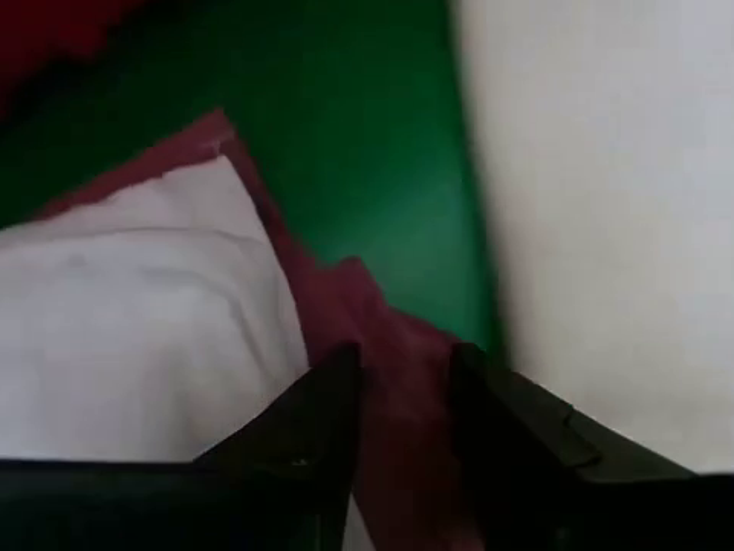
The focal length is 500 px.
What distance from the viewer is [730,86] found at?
13.5cm

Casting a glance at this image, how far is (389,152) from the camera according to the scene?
132mm

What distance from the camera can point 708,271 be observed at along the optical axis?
122 millimetres

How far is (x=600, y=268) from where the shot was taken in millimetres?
120

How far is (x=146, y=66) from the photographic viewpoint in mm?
135

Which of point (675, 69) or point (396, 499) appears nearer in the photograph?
point (396, 499)

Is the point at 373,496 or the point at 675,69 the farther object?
the point at 675,69

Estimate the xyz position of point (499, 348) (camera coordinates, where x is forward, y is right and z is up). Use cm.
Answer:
(11.7, 3.1, -1.7)

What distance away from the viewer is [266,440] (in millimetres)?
63

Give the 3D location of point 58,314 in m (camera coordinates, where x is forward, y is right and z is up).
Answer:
(0.109, -0.071, -0.009)

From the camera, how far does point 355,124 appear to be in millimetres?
133

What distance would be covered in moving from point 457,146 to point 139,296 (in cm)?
8.8

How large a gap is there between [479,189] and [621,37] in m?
0.06

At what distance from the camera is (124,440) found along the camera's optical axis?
0.10 meters

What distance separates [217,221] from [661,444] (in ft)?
0.38

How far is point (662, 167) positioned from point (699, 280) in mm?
30

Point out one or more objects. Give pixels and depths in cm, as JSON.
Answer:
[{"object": "small white cloth", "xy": [80, 337], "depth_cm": 10.8}, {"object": "small maroon cloth", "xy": [370, 329], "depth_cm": 11.8}]
